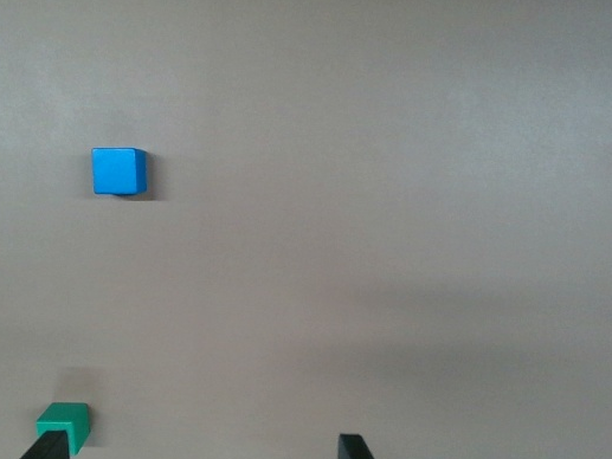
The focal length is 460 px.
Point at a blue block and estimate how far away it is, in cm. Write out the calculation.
Location: (118, 167)
Edges: (119, 148), (119, 194)
Size in the image = 194 - 148 = 46 px
Real size ≈ 4.9 cm
Depth = focal length · real size / size in the image = 460 · 4.9 / 46 = 49.0 cm
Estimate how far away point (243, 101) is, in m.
0.527
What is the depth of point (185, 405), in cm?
61.0
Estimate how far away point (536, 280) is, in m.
0.563
